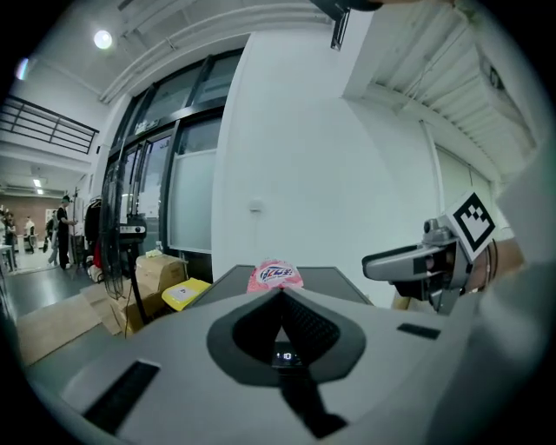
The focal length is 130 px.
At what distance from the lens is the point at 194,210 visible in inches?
55.63

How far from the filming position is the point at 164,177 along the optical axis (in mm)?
1368

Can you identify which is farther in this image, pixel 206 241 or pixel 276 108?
pixel 206 241

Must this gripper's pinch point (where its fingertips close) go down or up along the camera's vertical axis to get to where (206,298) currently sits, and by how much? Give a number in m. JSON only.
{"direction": "down", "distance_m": 0.207}

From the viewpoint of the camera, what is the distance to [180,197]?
4.699ft

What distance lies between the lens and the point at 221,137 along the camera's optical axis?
1011 millimetres

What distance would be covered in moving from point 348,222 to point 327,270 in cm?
48.2

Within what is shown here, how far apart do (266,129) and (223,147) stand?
1.317 ft

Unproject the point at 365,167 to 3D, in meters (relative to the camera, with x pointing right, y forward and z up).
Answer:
(0.727, 0.931, 0.477)

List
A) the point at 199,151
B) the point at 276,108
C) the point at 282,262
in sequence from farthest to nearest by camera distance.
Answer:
the point at 199,151, the point at 276,108, the point at 282,262

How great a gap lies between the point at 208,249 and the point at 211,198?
583mm

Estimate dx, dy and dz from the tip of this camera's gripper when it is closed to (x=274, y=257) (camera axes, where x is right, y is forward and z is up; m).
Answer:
(-0.042, 0.897, -0.210)

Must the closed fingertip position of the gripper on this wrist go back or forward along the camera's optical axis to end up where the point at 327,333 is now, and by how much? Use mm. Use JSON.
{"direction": "back", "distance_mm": 56}

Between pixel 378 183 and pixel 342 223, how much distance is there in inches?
19.06

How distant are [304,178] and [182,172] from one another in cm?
156.5

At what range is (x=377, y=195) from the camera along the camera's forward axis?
93.3 centimetres

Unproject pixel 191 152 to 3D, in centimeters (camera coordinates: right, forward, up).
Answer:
(-116.1, 143.8, 95.9)

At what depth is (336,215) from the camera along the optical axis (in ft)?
3.17

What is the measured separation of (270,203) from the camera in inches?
39.51

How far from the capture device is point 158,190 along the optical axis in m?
1.43

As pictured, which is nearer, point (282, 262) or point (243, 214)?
point (282, 262)

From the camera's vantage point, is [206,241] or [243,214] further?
[206,241]

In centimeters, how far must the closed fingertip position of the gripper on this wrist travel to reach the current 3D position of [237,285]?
48.5

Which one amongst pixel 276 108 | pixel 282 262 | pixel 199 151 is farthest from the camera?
pixel 199 151

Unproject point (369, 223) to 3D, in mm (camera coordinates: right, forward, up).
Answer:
(743, 945, 3)

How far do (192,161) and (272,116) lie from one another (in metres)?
1.14

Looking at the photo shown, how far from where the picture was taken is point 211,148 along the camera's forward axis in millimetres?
1395
